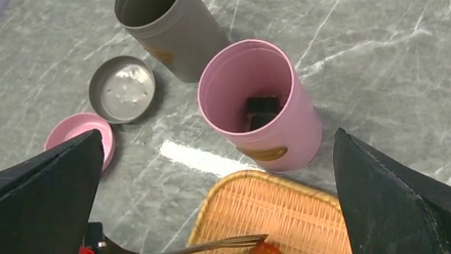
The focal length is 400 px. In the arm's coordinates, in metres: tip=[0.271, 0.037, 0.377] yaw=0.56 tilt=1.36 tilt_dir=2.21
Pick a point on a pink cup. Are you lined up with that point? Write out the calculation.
Pink cup: at (250, 69)
Where the gripper would land, going straight down: (345, 245)
Error right in the image ≈ -0.074 m
Error up in the image ≈ 0.188 m
Image right, in the arm's axes = (cos(yaw), sin(yaw)) = (cos(0.56), sin(0.56)) = (0.847, 0.531)
Image up, in the arm's axes = (-sin(yaw), cos(yaw)) = (-0.531, 0.847)
Move = error right × image right + error up × image up = -0.074 × (0.847, 0.531) + 0.188 × (-0.531, 0.847) = (-0.163, 0.120) m
Target = tip + move = (0.271, 0.037) + (-0.163, 0.120) = (0.108, 0.157) m
Length of the move = √((-0.163)² + 0.120²) = 0.202 m
Lined up (within 0.02 m)? 0.202 ≥ 0.02, so no
